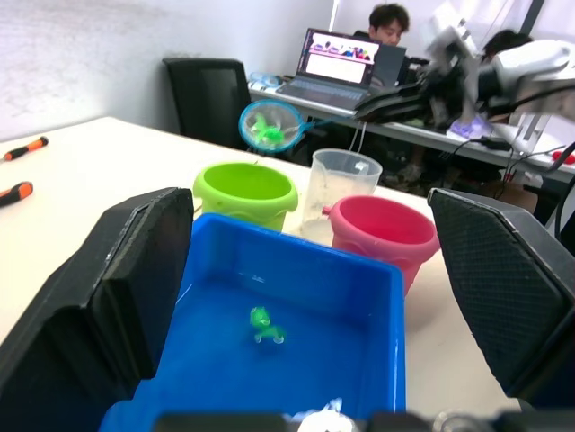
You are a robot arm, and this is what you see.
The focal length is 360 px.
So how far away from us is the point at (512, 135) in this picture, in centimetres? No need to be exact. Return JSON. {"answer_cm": 111}
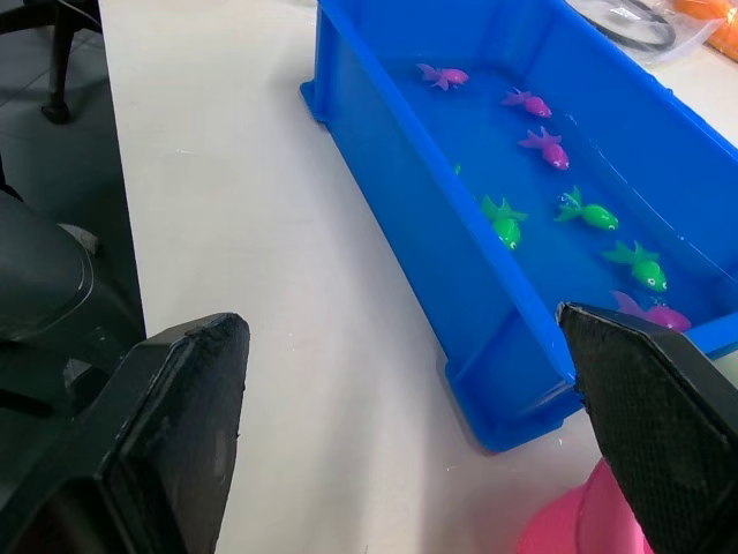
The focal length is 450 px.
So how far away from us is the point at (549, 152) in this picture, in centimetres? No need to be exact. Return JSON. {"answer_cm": 33}
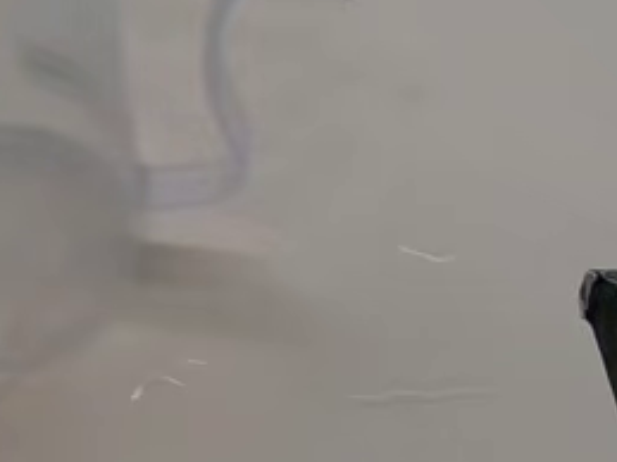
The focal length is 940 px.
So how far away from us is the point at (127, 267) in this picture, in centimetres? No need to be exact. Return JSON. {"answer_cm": 19}
